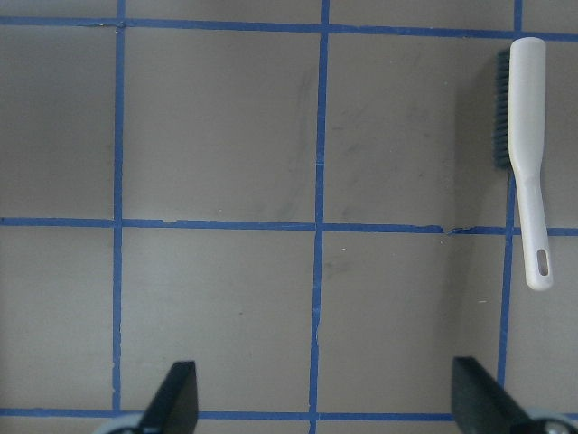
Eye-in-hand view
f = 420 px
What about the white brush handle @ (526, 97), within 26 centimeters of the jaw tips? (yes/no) No.
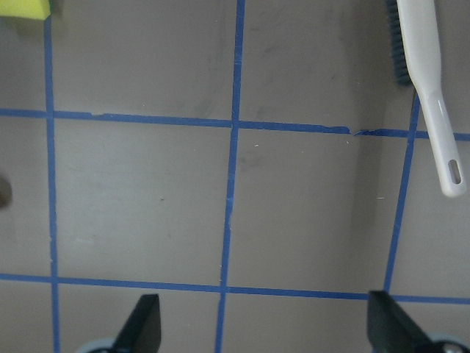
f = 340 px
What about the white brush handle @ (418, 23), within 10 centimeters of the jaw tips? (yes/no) No.
